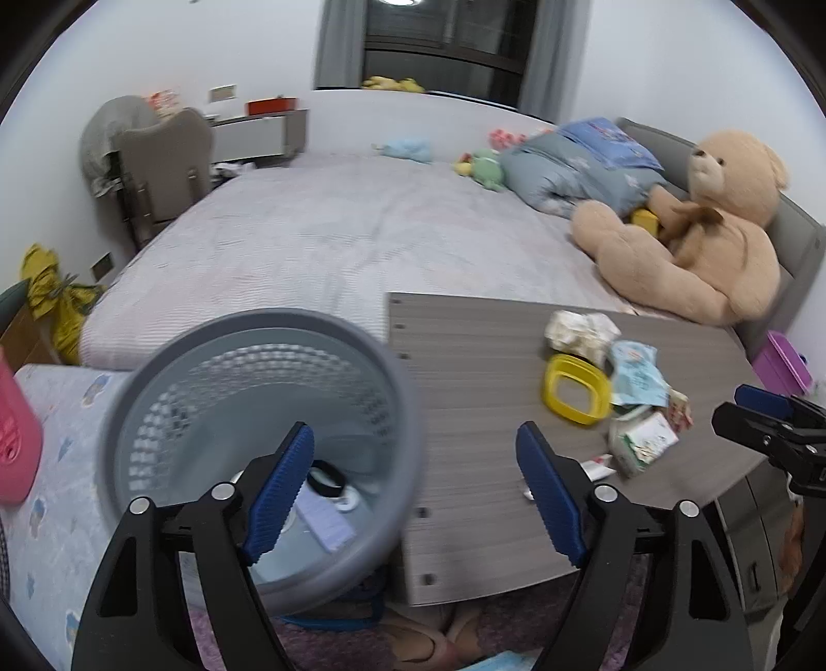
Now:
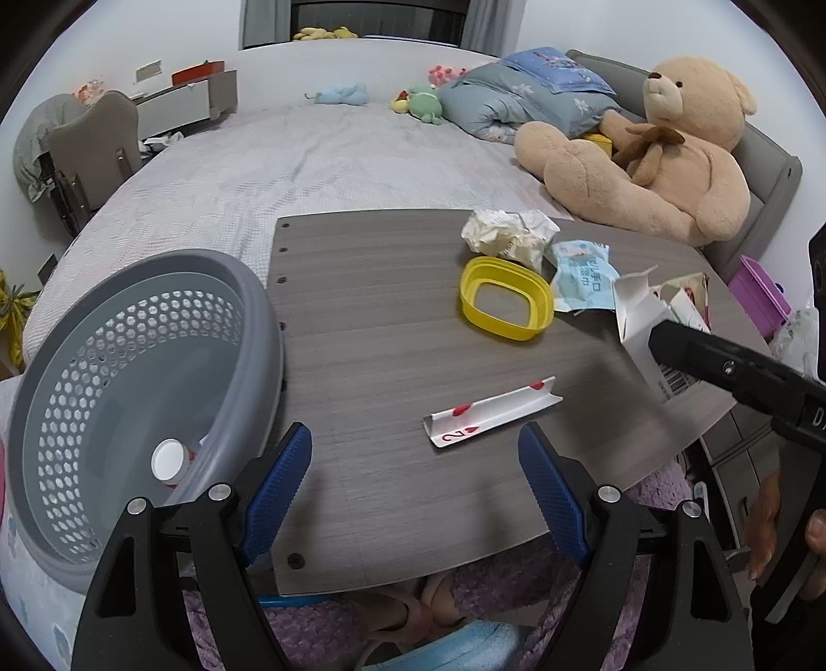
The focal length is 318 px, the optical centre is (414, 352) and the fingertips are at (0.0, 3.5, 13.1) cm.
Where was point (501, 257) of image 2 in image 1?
[574, 355]
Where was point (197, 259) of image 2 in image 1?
[323, 323]
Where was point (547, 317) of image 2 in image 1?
[605, 408]
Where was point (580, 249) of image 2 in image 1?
[633, 351]
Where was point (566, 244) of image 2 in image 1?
[622, 345]
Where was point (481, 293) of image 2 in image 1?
[560, 385]
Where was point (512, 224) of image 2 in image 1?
[584, 327]
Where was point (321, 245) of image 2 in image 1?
[432, 329]
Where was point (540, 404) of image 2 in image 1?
[599, 474]
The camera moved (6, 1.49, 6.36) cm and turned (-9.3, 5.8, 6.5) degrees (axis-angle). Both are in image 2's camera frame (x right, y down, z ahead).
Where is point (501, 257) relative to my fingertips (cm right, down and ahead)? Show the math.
Same point in image 1: (574, 355)
Lens distortion: too large to triangulate
Depth by eye ≈ 27.1 cm
Right of the camera ≈ 7.8 cm
Down from the camera ≈ -8.5 cm
From the fingertips = (right, down, depth) - fingertips = (7.8, -8.5, 27.1) - (0.0, 3.5, 13.1) = (7.8, -12.0, 14.0) cm
Between the fingers? no
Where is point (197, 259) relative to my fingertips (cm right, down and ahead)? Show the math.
Same point in image 1: (323, 323)
Lens distortion: too large to triangulate
Depth by eye ≈ 19.8 cm
Right of the camera ≈ -16.9 cm
Down from the camera ≈ -7.2 cm
From the fingertips = (right, down, depth) - fingertips = (-16.9, -7.2, 19.8) - (0.0, 3.5, 13.1) = (-16.9, -10.7, 6.7) cm
Between the fingers? no
